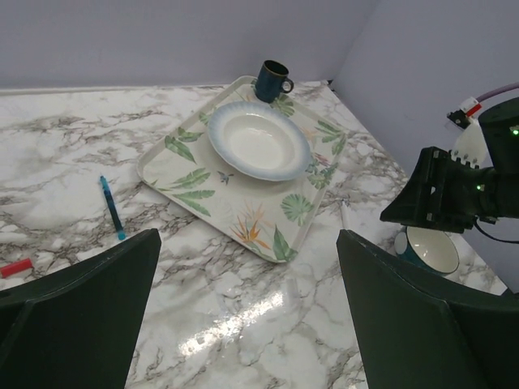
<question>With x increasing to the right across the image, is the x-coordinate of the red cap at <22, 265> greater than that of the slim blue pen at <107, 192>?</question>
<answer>no</answer>
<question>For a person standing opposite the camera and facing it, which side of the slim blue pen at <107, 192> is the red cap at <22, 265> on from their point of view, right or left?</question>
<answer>right</answer>
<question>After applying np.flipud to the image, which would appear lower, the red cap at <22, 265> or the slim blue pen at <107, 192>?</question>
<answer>the slim blue pen</answer>
